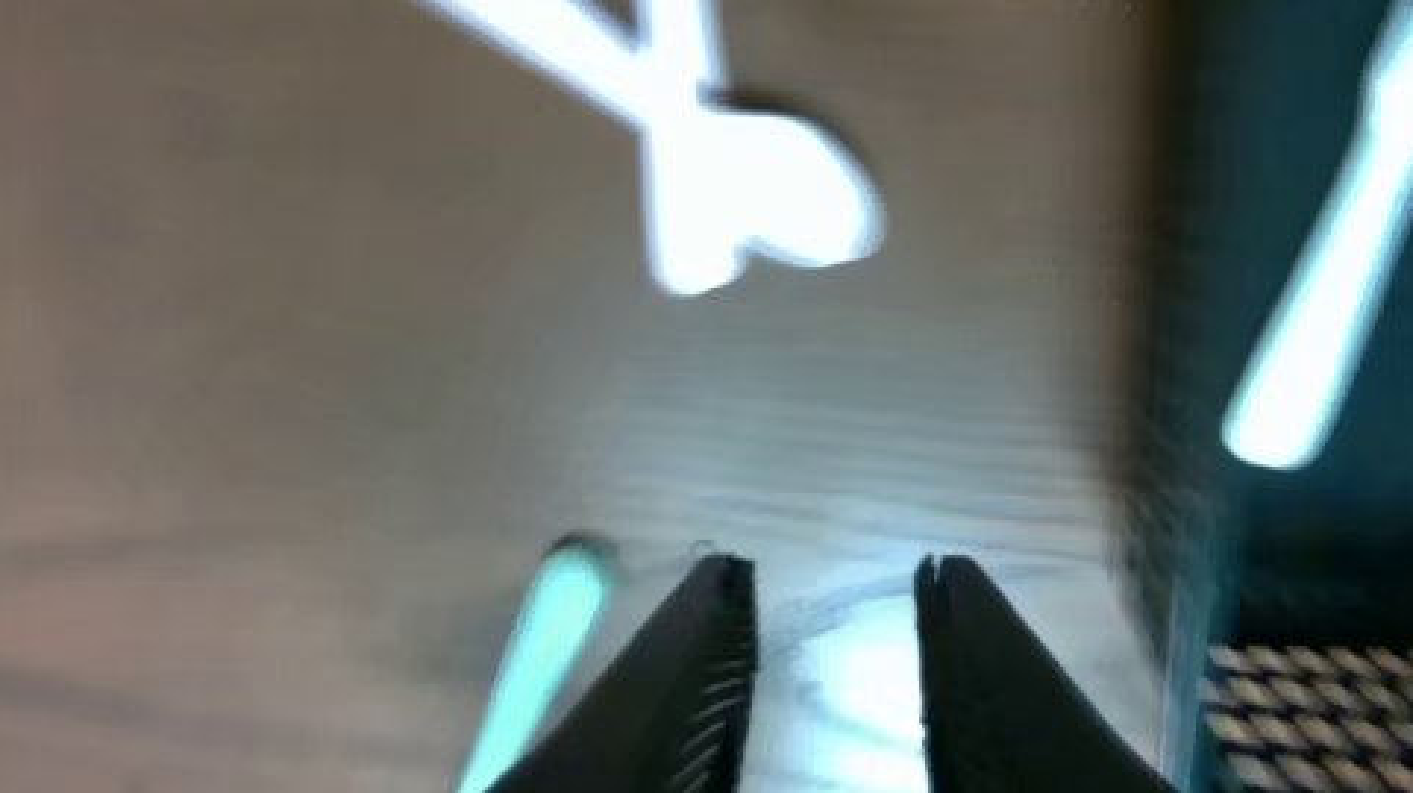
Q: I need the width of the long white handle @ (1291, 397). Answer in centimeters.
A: It measures about 2.7 centimeters.
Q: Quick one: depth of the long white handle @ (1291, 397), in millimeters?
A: It's about 288 millimeters away.
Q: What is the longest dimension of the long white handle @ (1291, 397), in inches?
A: I make the long white handle @ (1291, 397) about 4.0 inches.
